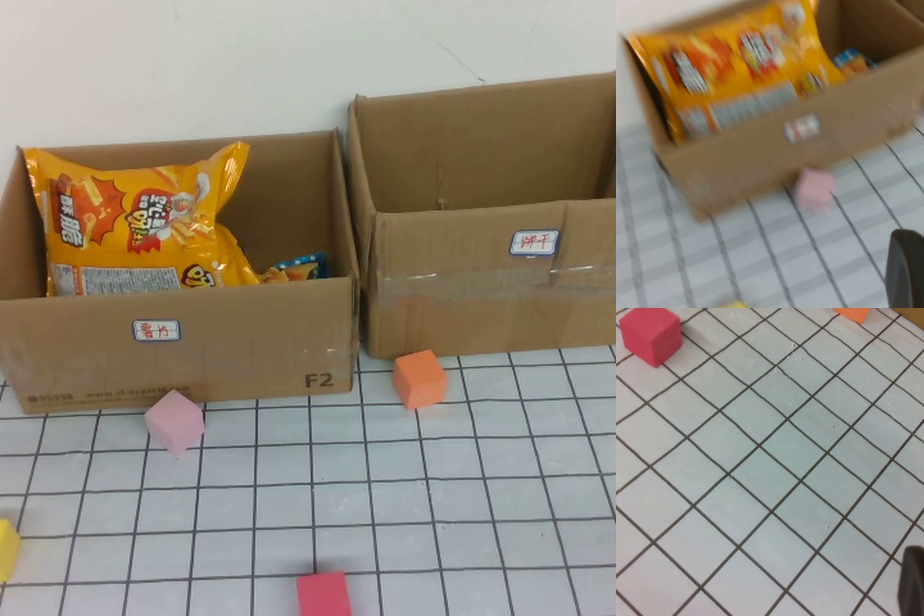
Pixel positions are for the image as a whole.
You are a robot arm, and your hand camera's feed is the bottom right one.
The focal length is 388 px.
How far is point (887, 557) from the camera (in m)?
0.321
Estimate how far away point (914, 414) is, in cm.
39.2
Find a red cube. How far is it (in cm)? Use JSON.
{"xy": [650, 334], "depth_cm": 32.9}
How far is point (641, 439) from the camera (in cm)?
32.3
